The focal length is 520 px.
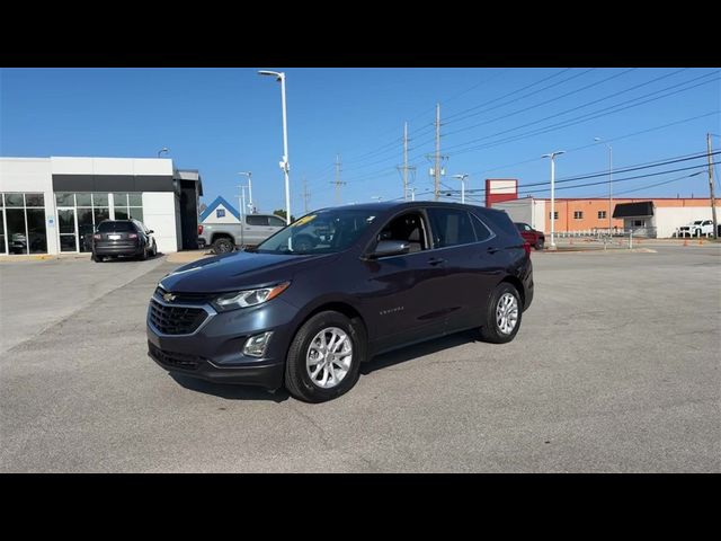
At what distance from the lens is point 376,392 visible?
186 inches

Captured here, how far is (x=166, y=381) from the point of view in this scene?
201 inches

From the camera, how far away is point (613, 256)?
2744 centimetres

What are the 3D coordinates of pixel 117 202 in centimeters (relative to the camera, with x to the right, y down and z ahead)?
(-1340, -376, 2858)

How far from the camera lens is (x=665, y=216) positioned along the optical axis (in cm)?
7100

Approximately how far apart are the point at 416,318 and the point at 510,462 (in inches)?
81.7

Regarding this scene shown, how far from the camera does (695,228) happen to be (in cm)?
6412

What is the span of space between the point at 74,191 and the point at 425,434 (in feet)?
95.9

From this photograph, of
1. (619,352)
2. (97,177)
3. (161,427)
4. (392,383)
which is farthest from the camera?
(97,177)

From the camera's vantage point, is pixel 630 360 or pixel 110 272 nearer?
pixel 630 360

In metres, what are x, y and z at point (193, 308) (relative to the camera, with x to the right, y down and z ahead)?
(-1.36, 0.31, 4.20)

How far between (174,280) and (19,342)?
388cm

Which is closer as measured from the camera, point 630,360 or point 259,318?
point 259,318

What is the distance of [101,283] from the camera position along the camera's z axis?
1412 cm

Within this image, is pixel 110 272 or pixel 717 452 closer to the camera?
pixel 717 452

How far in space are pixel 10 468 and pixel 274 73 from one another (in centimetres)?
2187

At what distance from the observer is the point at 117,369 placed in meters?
5.62

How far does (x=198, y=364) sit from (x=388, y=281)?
6.13 feet

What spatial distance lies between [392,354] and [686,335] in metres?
4.20

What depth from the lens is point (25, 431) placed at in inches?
155

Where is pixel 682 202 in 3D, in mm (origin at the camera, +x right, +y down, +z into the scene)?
(49615, -10514, 79875)

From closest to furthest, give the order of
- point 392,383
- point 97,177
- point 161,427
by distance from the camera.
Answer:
point 161,427, point 392,383, point 97,177

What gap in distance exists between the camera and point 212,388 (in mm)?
4855
